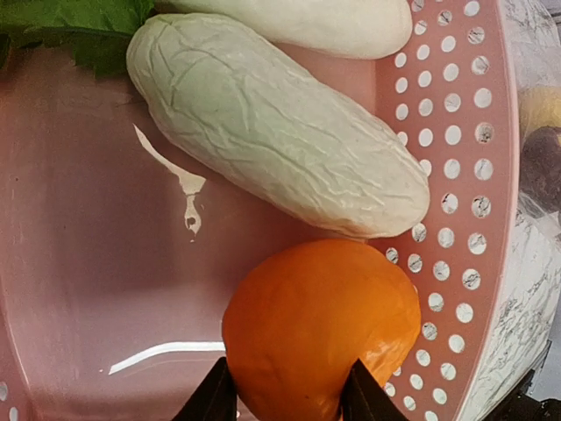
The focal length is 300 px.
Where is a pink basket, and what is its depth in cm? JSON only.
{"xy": [117, 294], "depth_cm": 11.2}
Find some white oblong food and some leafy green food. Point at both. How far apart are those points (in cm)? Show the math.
White oblong food: pixel (230, 100), depth ~ 7.5 cm
Leafy green food: pixel (98, 28), depth ~ 7.0 cm
Difference in the image plane ~ 5.5 cm
Depth difference = 7.5 - 7.0 = 0.5 cm
Straight-line distance = sqrt(difference in the image plane**2 + depth difference**2) = sqrt(5.5**2 + 0.5**2) = 5.5 cm
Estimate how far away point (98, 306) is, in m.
0.11
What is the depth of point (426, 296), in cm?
12.3
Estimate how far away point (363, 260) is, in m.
0.09
